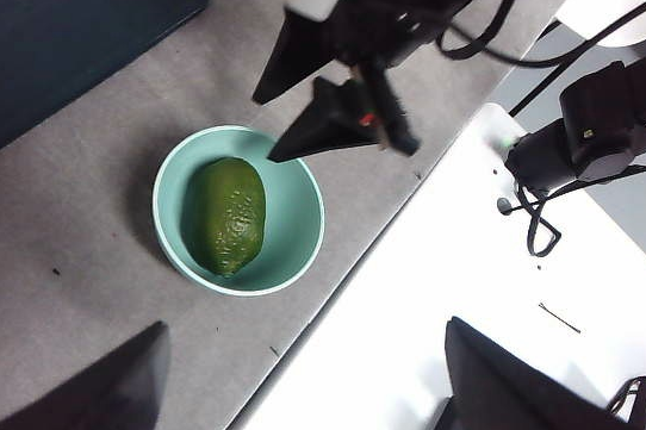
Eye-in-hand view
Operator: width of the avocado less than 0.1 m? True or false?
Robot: True.
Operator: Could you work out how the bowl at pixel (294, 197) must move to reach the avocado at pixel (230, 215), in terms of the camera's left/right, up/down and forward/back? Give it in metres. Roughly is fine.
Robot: Left: 0.04 m / down: 0.01 m / back: 0.04 m.
